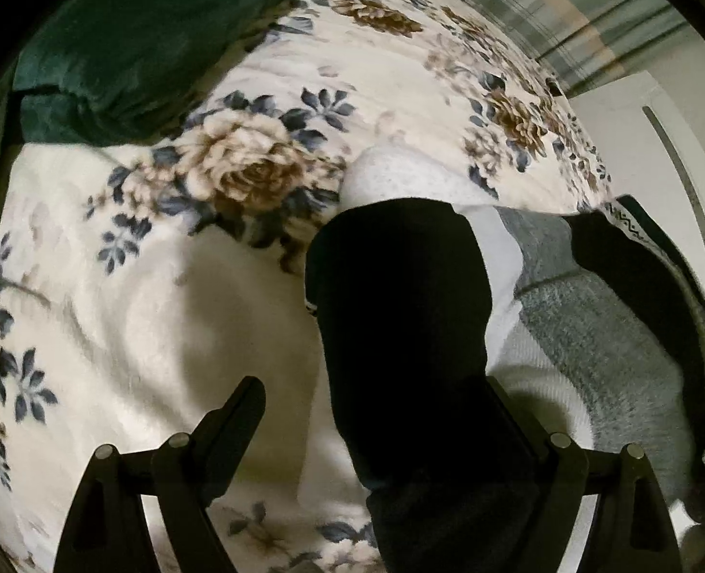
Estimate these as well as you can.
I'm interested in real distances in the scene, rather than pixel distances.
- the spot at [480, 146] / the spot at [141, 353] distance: 37.6 centimetres.
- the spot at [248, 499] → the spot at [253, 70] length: 32.8 centimetres.
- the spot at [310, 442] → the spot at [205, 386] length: 6.8 centimetres.
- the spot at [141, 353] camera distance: 13.5 centimetres.
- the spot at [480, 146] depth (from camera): 29.8 centimetres.
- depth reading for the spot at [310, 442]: 15.2 centimetres.
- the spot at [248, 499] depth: 13.8 centimetres.
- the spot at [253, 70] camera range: 20.1 centimetres.
